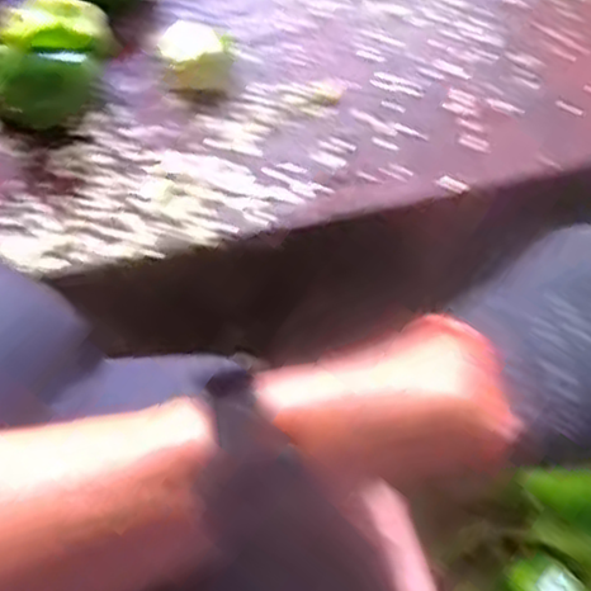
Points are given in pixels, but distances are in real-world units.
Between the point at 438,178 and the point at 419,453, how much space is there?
298 millimetres

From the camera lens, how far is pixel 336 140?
22.61 inches

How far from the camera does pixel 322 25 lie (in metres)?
0.60

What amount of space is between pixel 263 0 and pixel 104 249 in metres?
0.21

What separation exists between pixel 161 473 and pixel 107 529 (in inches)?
0.99

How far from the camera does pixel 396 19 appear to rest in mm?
609

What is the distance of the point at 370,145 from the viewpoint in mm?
575

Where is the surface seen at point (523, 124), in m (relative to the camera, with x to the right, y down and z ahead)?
(0.143, -0.109, 0.587)

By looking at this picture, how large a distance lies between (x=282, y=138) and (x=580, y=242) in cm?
26.7

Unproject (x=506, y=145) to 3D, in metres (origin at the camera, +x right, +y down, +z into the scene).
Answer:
(0.132, -0.095, 0.583)

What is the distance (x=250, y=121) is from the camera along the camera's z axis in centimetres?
57.4

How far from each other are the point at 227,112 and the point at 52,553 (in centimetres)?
33.7

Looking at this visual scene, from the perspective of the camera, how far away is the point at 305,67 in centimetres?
59.3

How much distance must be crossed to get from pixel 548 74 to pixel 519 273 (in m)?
0.30

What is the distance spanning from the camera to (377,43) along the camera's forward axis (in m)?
0.60

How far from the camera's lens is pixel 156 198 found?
0.55m

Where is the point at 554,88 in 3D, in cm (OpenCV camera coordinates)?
(16.6, -13.5, 59.7)

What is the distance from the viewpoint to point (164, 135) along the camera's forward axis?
569 mm
